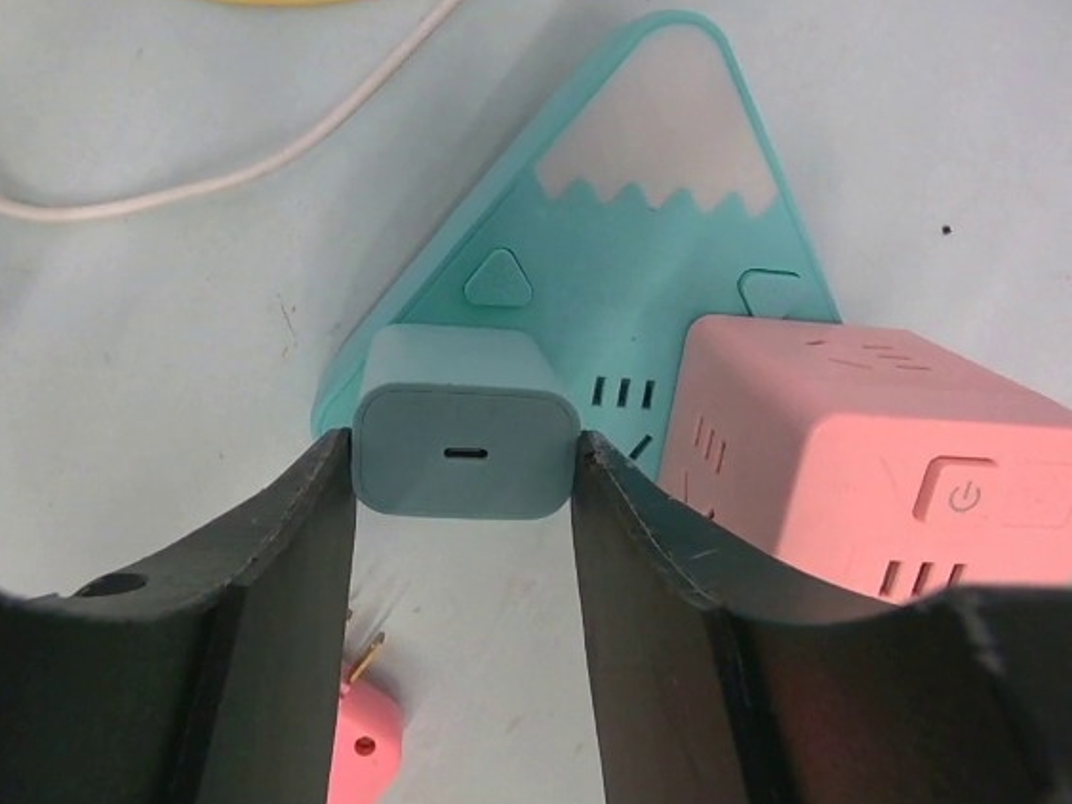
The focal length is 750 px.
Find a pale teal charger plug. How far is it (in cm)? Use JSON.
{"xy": [465, 422], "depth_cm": 13.7}
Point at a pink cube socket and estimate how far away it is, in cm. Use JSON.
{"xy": [874, 460], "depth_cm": 12.7}
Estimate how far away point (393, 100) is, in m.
0.204
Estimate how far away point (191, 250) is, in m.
0.203
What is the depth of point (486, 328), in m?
0.173
